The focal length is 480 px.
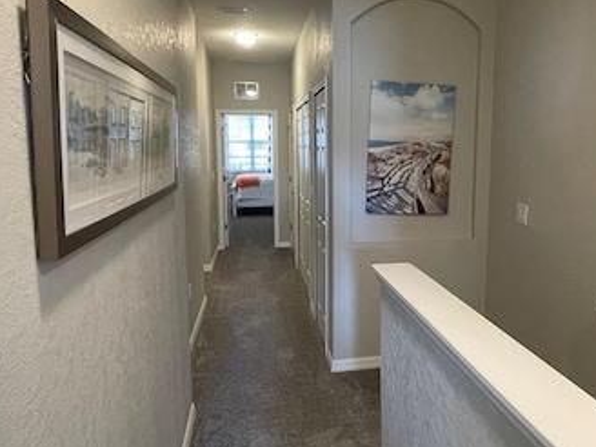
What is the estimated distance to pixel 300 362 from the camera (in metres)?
3.39

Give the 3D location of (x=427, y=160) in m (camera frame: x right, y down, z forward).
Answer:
(0.89, -0.42, 3.09)

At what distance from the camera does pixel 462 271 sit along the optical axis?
3227mm

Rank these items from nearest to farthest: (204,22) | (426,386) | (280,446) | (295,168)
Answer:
1. (426,386)
2. (280,446)
3. (204,22)
4. (295,168)

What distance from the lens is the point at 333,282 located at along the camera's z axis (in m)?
3.22

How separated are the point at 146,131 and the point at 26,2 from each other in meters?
0.72

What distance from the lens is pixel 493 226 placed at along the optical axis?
10.2 feet

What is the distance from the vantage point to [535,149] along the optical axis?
101 inches

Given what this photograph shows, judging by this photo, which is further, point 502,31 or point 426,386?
point 502,31

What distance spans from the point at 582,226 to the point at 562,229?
0.52 feet

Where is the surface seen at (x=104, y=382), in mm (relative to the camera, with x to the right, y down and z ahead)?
(-458, 383, 1248)

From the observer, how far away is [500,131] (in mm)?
2960

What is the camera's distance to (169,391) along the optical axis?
2.09m

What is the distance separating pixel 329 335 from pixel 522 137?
1825 millimetres

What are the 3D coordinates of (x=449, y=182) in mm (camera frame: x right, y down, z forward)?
(1052, -282, 3135)

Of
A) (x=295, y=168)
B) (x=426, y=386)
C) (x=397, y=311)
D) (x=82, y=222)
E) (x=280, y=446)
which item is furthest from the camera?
(x=295, y=168)

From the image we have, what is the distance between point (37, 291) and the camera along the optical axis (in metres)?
0.87

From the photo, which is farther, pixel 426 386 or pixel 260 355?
pixel 260 355

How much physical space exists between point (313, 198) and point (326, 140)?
856mm

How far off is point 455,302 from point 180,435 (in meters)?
1.52

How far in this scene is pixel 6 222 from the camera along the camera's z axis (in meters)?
0.76

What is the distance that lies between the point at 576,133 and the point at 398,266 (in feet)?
3.90

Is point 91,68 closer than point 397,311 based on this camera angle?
Yes
